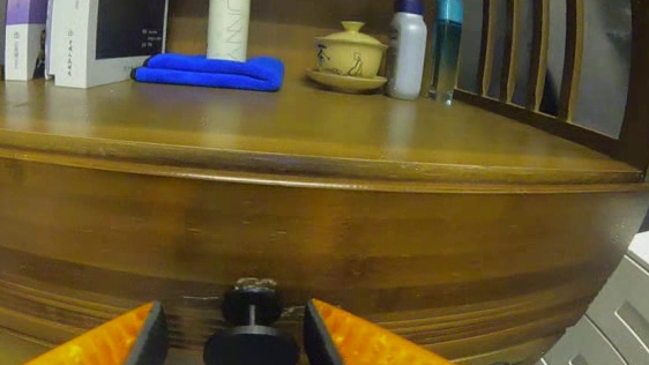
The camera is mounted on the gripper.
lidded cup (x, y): (349,56)
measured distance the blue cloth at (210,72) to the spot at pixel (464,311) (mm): 296
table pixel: (222,135)
